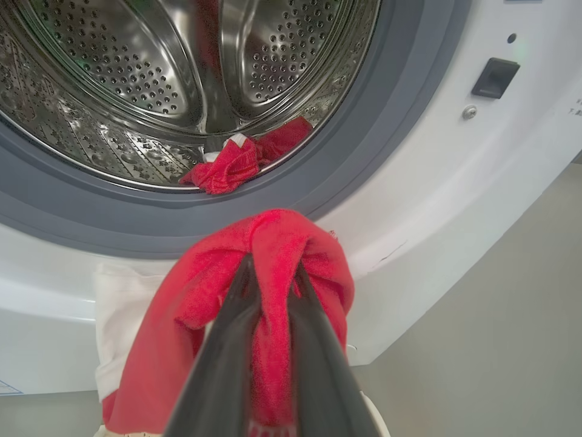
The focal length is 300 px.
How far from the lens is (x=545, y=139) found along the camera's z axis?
213 millimetres

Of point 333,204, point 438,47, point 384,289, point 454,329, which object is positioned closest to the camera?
point 438,47

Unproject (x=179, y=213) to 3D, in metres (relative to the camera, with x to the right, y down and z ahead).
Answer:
(-0.100, -0.004, 0.260)

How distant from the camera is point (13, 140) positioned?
0.21 m

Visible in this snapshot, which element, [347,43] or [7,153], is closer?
[7,153]

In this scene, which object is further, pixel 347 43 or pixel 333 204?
pixel 347 43

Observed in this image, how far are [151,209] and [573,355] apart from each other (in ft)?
2.89

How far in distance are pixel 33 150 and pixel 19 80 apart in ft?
0.80

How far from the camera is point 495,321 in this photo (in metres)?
0.66

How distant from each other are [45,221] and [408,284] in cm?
33.9

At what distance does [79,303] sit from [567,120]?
16.14 inches

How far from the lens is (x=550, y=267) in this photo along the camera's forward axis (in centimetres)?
83.9

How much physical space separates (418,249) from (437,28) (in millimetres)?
176

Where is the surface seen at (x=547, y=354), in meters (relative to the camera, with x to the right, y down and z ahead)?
(0.544, 0.287, 0.622)

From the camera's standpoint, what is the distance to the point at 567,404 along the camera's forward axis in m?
0.55

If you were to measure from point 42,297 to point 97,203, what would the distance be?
0.10 meters

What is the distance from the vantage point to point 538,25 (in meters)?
0.17

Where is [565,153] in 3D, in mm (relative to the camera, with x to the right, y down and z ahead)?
(204, -49, 227)

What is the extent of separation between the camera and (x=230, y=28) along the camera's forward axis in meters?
0.44

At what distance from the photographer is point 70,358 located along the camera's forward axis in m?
0.30

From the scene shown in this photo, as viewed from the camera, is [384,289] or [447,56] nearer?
[447,56]

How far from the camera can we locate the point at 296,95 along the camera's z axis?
51.4cm

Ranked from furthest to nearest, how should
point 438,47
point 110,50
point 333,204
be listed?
point 110,50 → point 333,204 → point 438,47
